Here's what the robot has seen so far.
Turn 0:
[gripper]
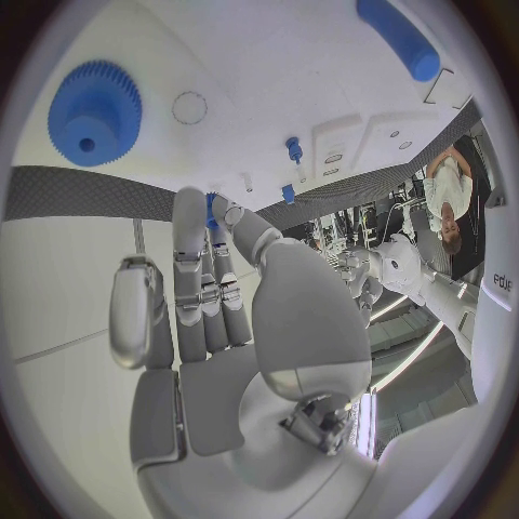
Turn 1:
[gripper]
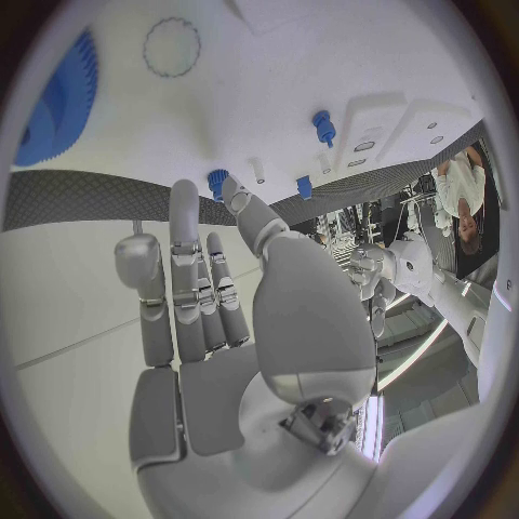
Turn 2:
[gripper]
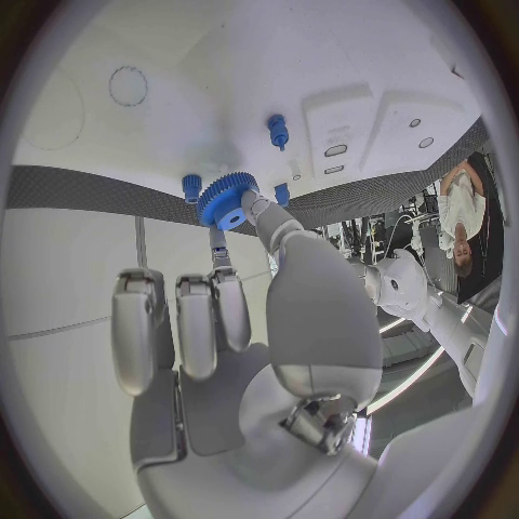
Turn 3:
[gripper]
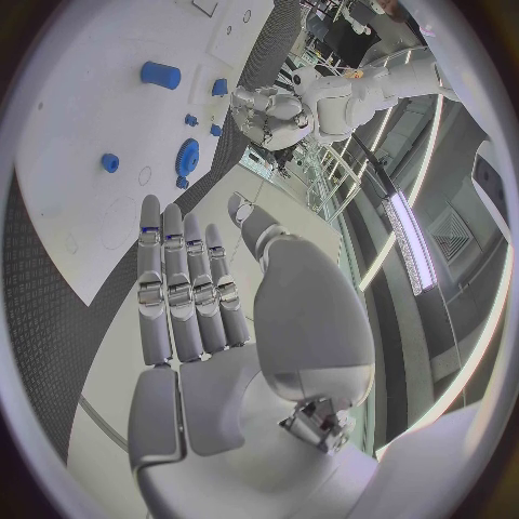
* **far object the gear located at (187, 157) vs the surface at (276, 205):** The surface at (276, 205).
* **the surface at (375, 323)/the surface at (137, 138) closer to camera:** The surface at (137, 138).
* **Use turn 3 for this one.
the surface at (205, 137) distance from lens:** 10.9 inches.
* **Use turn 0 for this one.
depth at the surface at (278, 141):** 5.2 inches.
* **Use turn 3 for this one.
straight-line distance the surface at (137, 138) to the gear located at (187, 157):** 4.8 inches.
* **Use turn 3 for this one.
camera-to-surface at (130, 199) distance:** 6.0 inches.
